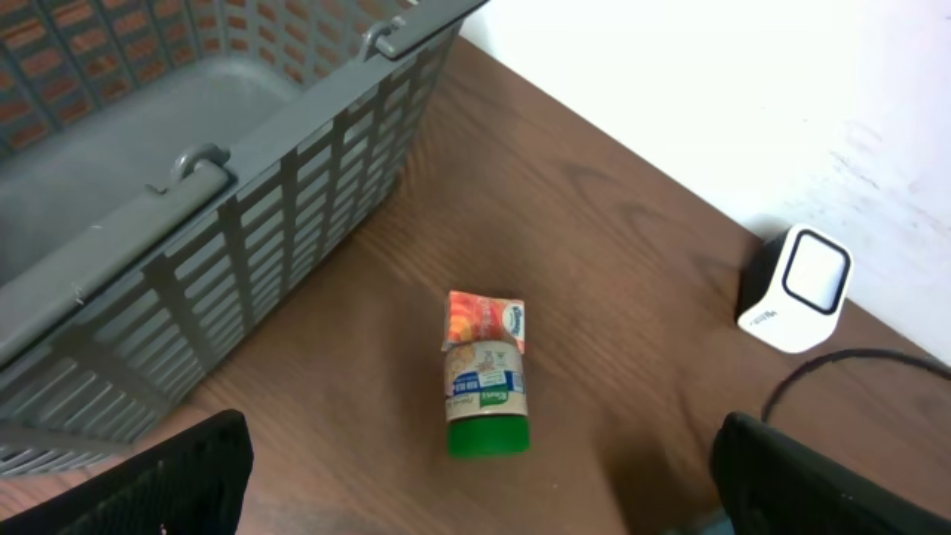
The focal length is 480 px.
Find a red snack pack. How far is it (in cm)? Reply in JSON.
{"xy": [483, 318], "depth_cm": 43.9}
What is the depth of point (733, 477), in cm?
9.0
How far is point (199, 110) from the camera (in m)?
0.457
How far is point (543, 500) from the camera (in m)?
0.415
